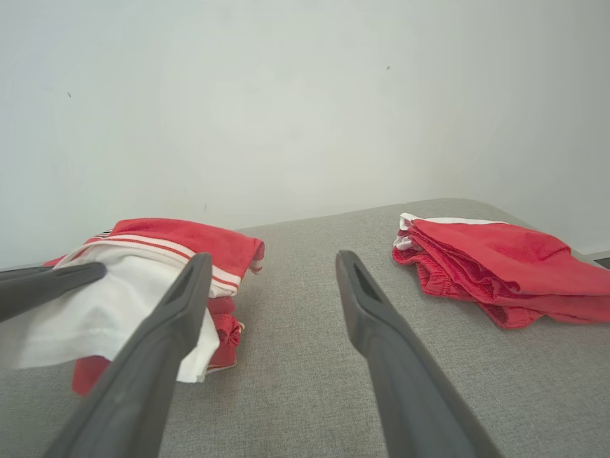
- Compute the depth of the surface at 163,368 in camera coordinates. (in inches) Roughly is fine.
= 3
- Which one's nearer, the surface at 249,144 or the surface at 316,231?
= surface at 316,231
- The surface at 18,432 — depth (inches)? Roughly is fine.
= 8
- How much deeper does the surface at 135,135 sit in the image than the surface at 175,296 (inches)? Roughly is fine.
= 19
